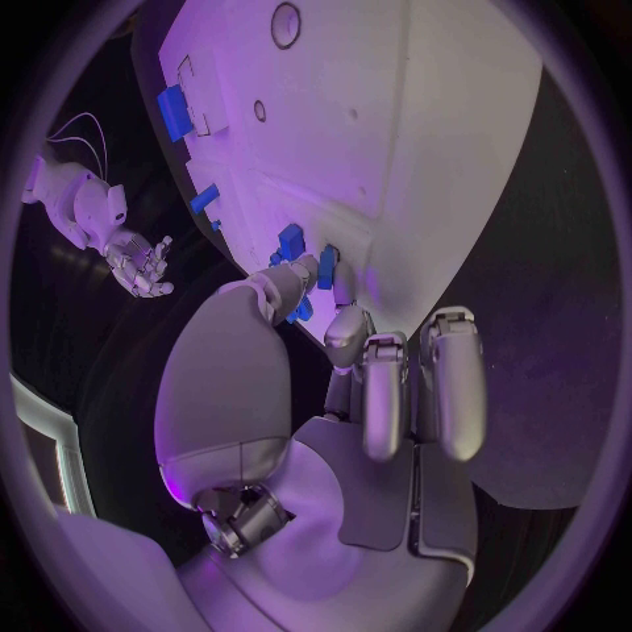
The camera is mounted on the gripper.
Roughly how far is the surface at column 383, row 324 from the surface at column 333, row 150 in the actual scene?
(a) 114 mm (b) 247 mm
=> a
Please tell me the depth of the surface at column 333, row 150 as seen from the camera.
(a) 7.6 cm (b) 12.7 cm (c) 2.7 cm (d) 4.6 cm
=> a
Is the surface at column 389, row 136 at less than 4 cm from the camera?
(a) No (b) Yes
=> a
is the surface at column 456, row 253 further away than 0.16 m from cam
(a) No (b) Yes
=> a
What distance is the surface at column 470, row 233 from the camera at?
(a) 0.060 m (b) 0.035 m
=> a
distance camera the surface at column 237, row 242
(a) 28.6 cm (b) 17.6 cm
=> a
